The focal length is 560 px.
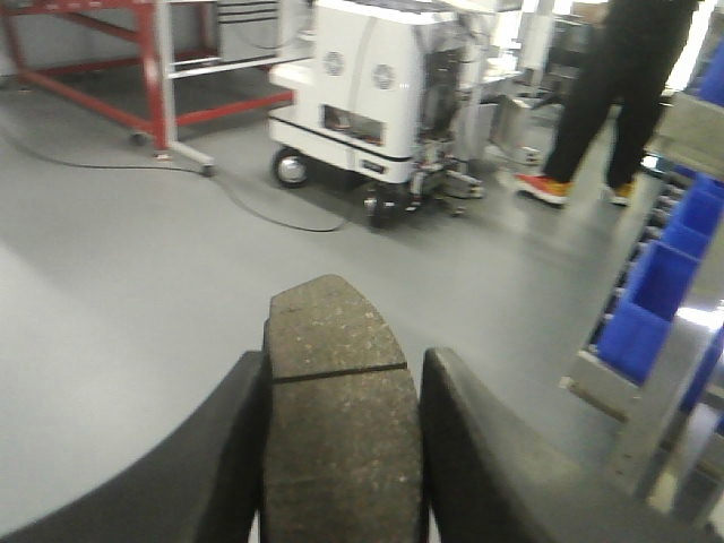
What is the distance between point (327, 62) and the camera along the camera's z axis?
6.967 ft

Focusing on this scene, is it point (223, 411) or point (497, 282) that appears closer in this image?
point (223, 411)

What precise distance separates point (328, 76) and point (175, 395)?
131.2 cm

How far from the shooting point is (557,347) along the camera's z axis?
1.73 metres

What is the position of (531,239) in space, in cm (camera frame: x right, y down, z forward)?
(76.6, -3.4, 233.8)

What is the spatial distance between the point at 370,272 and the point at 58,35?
2.64 metres

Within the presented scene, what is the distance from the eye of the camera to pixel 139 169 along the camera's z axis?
2.57 m

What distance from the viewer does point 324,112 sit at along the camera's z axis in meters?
2.24

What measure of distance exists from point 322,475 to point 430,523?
0.02 meters

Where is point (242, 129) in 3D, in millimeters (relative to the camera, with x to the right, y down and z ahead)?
(-585, -657, 3116)

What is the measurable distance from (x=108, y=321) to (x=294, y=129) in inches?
44.03

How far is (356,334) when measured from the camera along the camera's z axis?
4.59 inches

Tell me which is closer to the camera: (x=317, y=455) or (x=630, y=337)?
(x=317, y=455)

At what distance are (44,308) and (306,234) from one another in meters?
0.93

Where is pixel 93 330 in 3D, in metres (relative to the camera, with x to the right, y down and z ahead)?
(-0.725, 0.238, 1.603)

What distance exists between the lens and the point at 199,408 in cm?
9.5

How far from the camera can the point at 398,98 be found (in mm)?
2001

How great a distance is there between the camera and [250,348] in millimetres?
1595

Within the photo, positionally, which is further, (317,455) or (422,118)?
(422,118)

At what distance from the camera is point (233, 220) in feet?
7.37

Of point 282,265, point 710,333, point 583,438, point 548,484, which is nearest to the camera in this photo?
point 548,484

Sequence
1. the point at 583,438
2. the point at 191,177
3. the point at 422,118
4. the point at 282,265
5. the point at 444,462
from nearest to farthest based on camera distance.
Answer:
the point at 444,462 → the point at 583,438 → the point at 282,265 → the point at 422,118 → the point at 191,177

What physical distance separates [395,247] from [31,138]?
190.5cm
